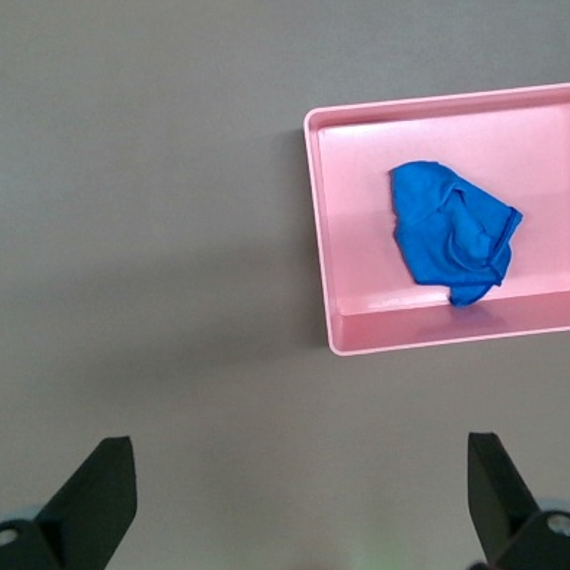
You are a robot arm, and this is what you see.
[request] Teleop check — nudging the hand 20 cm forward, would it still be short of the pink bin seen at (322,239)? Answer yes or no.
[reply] yes
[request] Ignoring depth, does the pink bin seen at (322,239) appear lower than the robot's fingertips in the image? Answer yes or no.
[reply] No.
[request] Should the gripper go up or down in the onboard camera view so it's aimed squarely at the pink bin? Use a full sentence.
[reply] In image space, the end effector points at the pink bin after moving up.
